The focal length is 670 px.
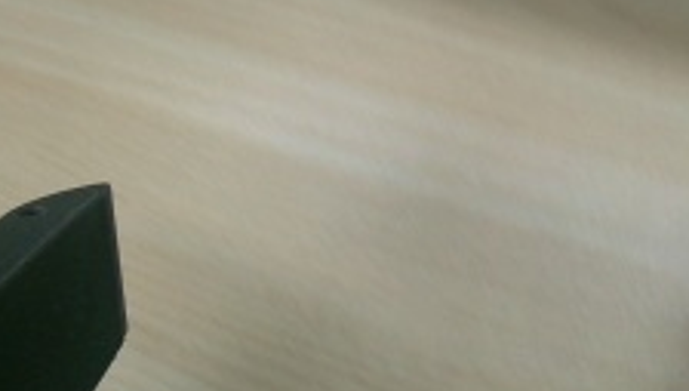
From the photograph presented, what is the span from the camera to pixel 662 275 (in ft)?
0.44

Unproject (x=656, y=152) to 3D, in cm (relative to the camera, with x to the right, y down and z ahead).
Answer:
(7.2, -1.0, 14.9)

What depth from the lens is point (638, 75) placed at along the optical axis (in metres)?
0.16

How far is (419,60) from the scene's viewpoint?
0.555 ft

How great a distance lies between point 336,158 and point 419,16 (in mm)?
47

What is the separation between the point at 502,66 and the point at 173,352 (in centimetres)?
10.3

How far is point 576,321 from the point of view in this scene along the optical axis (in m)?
0.13

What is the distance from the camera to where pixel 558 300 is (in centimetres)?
13.6

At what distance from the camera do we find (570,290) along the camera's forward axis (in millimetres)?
136

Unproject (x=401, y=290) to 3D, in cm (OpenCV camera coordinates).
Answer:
(1.2, 2.0, 14.3)

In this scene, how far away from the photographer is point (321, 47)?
0.18 metres

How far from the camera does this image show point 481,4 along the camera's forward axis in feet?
0.58

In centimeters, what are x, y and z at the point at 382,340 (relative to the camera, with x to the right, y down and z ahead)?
(0.8, 2.9, 13.8)

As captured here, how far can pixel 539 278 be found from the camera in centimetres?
13.9
